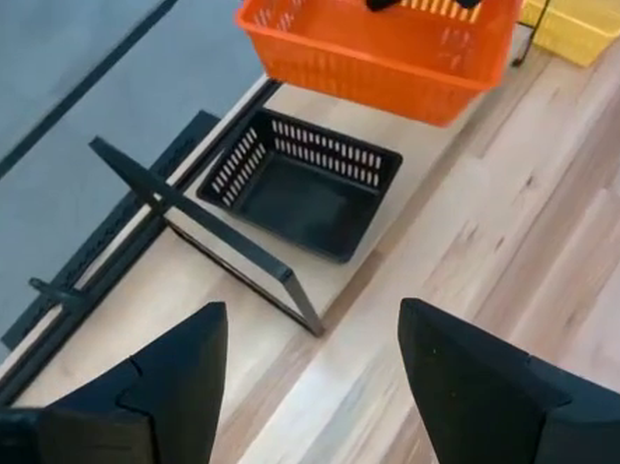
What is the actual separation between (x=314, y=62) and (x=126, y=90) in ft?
5.816

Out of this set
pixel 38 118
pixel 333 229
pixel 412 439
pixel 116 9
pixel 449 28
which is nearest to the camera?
pixel 449 28

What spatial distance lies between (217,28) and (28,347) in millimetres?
1766

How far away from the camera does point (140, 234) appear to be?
49.9 centimetres

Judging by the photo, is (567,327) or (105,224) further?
(105,224)

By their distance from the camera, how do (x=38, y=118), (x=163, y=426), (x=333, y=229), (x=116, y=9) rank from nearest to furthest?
1. (x=163, y=426)
2. (x=333, y=229)
3. (x=38, y=118)
4. (x=116, y=9)

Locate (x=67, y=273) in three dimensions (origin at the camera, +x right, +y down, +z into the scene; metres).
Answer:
(-0.454, 0.077, 0.808)

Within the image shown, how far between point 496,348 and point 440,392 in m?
0.015

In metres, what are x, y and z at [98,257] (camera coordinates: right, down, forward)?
(-0.242, 0.030, 0.497)

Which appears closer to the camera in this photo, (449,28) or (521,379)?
(521,379)

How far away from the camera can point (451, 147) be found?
0.516m

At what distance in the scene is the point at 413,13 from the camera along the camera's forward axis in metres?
0.345

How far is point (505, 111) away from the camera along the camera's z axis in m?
0.529

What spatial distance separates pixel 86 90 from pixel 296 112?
170.3 centimetres

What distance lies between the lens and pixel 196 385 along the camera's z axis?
76mm

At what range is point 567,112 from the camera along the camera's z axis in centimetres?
51.8

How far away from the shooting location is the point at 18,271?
1.506 meters

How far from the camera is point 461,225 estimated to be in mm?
475

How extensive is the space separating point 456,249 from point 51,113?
1908 millimetres

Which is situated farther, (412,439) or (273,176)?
(273,176)

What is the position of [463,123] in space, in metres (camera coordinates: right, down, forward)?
(0.165, -0.117, 0.509)

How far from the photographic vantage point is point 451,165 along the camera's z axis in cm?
50.6

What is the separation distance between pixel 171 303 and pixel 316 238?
0.568ft
